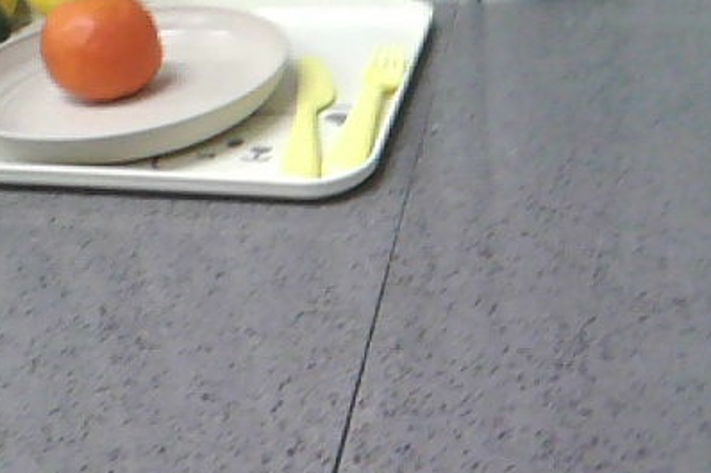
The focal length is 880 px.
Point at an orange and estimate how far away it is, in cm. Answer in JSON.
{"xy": [100, 43], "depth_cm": 50.9}
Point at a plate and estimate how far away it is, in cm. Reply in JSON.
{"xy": [224, 65], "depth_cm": 58.9}
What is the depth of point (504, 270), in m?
0.389
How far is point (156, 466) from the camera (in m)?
0.307
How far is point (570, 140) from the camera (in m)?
0.485
